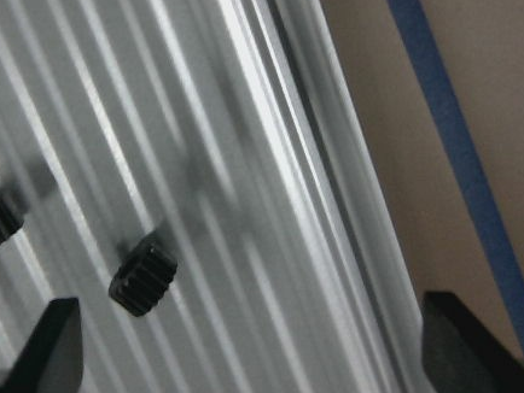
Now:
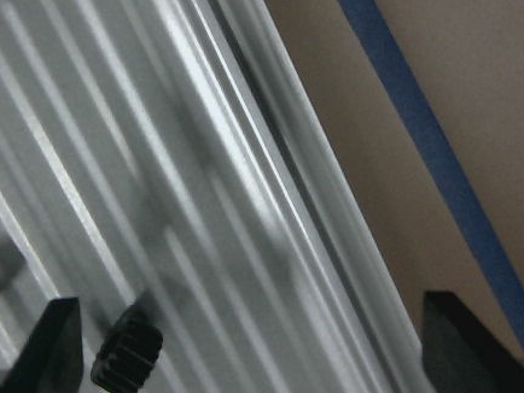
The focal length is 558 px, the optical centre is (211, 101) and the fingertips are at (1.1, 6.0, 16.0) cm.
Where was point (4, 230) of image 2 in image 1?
[39, 152]
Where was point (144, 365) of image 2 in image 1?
[159, 286]
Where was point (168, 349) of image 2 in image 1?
[179, 277]
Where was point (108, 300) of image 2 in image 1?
[129, 227]
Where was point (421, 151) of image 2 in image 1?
[435, 115]
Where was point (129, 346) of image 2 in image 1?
[148, 267]
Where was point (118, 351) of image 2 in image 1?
[137, 271]
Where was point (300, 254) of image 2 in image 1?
[317, 221]
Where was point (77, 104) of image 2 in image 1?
[118, 39]
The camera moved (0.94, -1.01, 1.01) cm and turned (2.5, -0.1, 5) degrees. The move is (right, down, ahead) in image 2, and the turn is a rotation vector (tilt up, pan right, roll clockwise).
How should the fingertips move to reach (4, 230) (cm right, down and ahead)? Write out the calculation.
In image 1: (39, 152)
Lens distortion: small
Corrected for the turn = (39, 152) rotated by (-2.5, 0.1, -5) degrees = (45, 191)
Shift in x = 45 - 4 = 41 px
Pixels from centre = 45 - 211 = -166 px
Depth = (focal length × move right - pixels from centre × move ahead) / shift = (558 × 0.94 - (-166) × 1.01) / 41 = (524.52 - (-167.66)) / 41 = 692.18 / 41 = 16.9 cm
Right of the camera = (x - centre x) × depth / focal length = (4 - 211) × 16.9 / 558 = -6.3 cm
Down from the camera = (y - centre y) × depth / focal length = (230 - 101) × 16.9 / 558 = 3.9 cm
From the fingertips = (right, down, depth) - fingertips = (-6.3, 3.9, 16.9) - (1.1, 6.0, 16.0) = (-7.4, -2.1, 0.9) cm
Between the fingers? no
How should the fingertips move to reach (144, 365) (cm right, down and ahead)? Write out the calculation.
In image 1: (159, 286)
Lens distortion: small
Corrected for the turn = (159, 286) rotated by (-2.5, 0.1, -5) degrees = (177, 317)
Shift in y = 317 - 365 = -48 px
Pixels from centre = 317 - 101 = 216 px
Depth = (focal length × move down - pixels from centre × move ahead) / shift = (558 × (-1.01) - 216 × 1.01) / (-48) = (-563.58 - 218.16) / (-48) = -781.74 / (-48) = 16.3 cm
Right of the camera = (x - centre x) × depth / focal length = (144 - 211) × 16.3 / 558 = -2.0 cm
Down from the camera = (y - centre y) × depth / focal length = (365 - 101) × 16.3 / 558 = 7.7 cm
From the fingertips = (right, down, depth) - fingertips = (-2.0, 7.7, 16.3) - (1.1, 6.0, 16.0) = (-3.1, 1.7, 0.3) cm
Between the fingers? maybe
